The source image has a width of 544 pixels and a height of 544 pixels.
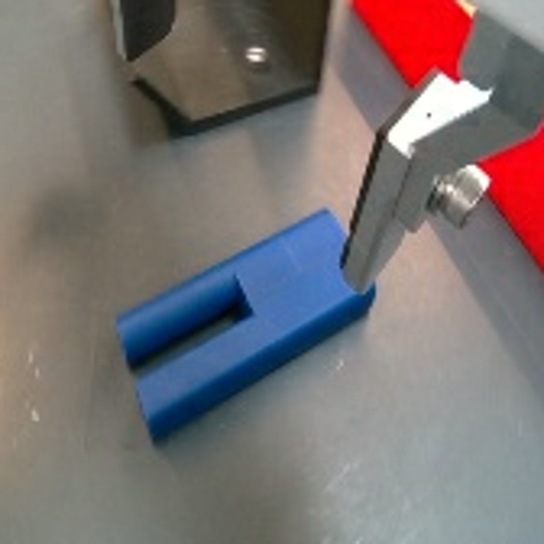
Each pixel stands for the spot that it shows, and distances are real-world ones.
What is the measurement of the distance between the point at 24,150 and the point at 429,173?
0.216 meters

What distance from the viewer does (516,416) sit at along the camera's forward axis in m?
0.208

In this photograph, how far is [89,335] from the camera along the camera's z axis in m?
0.205

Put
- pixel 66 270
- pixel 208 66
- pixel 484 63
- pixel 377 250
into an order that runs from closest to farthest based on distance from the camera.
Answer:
pixel 484 63 → pixel 377 250 → pixel 66 270 → pixel 208 66

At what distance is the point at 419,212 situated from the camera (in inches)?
4.59

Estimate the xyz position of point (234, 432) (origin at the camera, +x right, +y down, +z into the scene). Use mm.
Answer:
(-14, 45, 194)

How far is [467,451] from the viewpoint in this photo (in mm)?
199

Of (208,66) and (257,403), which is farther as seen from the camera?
(208,66)

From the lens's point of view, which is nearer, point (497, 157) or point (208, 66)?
point (497, 157)

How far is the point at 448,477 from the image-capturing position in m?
0.194

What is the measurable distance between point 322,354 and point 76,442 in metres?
0.100

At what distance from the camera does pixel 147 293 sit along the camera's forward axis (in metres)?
0.217

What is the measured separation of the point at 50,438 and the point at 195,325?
64 millimetres

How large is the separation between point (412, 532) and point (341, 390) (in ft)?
0.145

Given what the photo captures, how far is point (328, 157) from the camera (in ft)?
0.867

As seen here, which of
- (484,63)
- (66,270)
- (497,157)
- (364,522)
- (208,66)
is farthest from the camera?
(208,66)

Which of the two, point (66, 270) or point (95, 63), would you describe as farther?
point (95, 63)

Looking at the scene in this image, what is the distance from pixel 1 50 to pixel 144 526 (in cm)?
23.4

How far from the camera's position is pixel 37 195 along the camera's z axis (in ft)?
0.777

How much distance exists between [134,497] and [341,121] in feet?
0.587

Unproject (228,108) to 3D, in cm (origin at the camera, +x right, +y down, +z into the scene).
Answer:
(-2.3, -6.5, 26.6)

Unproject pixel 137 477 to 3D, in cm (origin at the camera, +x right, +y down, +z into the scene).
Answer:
(-4.9, 5.6, 18.2)

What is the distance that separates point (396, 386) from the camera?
209mm
